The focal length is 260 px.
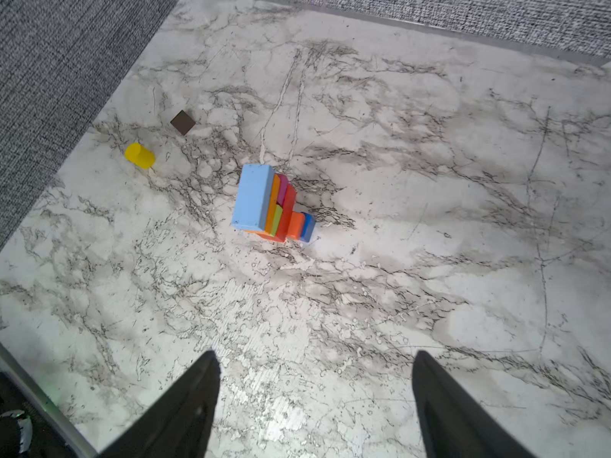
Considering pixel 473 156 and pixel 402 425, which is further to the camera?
pixel 473 156

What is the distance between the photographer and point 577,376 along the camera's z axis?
0.246 m

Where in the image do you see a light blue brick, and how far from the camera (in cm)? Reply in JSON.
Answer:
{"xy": [253, 197], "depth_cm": 24.5}

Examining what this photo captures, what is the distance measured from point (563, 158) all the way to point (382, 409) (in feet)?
1.151

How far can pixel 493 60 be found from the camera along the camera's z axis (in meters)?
0.348

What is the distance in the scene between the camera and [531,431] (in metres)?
0.245

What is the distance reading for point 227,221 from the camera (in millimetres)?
385

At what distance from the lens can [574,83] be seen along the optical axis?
31.4cm

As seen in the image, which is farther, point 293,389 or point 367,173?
point 367,173

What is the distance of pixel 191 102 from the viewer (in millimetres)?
464

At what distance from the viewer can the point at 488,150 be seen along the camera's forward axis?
0.319 metres

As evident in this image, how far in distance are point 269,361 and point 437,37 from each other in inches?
19.76

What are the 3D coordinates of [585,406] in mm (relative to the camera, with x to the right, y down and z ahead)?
(269, 159, 240)

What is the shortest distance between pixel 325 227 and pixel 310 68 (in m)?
0.262

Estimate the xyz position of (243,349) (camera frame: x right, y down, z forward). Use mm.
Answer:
(-78, 141, 332)

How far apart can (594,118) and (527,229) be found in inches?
6.50

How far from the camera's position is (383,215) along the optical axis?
331 mm

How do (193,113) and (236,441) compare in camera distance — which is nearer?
(236,441)
